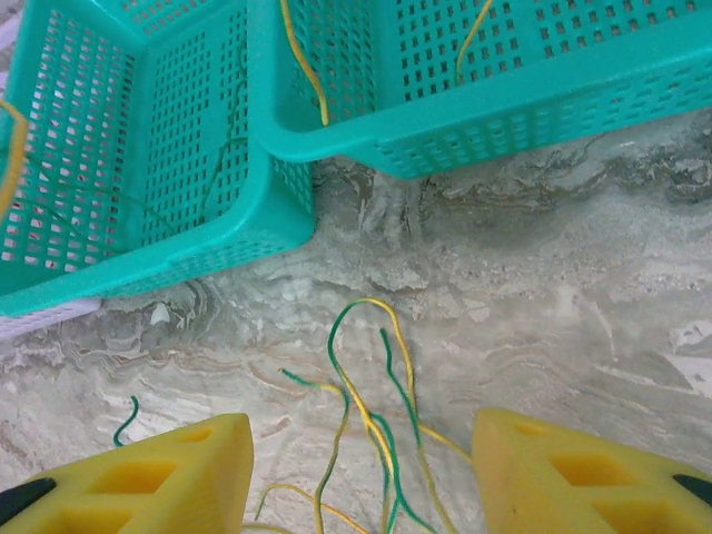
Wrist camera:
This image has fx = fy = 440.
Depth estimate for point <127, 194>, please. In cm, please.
About 40.3 cm.

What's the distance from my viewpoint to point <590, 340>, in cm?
The depth is 21.6 cm.

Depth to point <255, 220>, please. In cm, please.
Point <255, 220> sits about 20.2 cm away.

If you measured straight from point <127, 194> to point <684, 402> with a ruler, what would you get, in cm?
Looks like 43.8 cm.

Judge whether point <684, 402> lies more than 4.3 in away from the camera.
Yes

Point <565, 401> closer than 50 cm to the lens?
Yes

